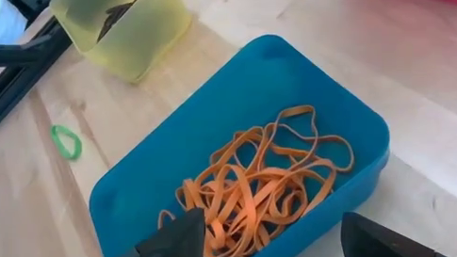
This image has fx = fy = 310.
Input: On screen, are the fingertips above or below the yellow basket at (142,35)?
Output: below
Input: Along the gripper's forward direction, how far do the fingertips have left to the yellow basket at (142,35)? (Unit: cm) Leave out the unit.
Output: 27.3
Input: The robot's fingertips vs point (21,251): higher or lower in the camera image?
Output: higher
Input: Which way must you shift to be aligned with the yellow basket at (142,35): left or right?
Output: left
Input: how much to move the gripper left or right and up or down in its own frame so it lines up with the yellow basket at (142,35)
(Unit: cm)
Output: left: 12.8, up: 7.7
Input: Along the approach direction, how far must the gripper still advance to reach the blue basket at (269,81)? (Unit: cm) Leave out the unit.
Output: 15.4
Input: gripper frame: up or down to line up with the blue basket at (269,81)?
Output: up
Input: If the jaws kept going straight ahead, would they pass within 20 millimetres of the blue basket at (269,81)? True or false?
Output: false
